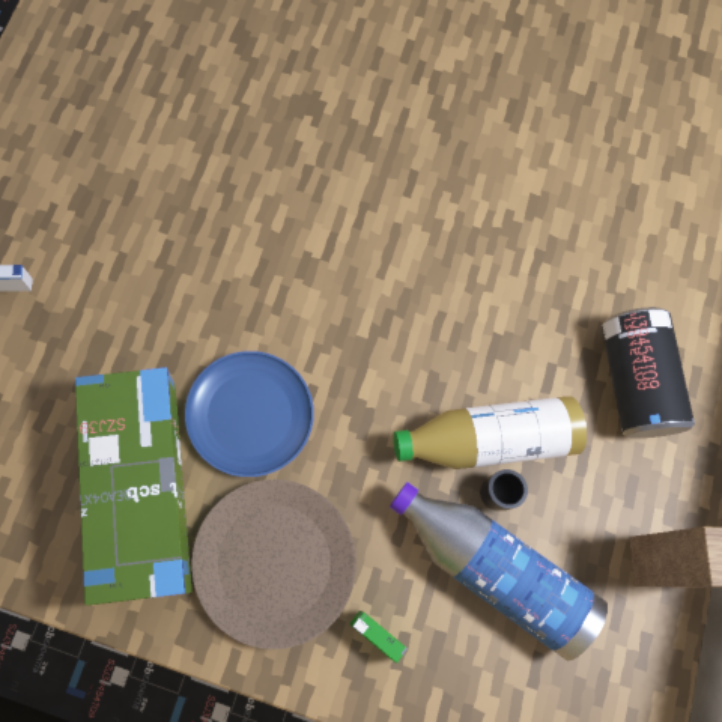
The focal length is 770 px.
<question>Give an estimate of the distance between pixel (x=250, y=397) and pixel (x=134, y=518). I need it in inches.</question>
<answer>7.0</answer>
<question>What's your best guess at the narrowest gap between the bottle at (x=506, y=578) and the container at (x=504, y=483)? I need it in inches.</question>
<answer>0.6</answer>
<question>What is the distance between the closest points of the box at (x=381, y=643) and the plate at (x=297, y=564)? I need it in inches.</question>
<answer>0.5</answer>
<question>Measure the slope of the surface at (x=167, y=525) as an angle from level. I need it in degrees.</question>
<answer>0</answer>
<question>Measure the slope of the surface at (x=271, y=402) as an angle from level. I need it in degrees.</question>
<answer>0</answer>
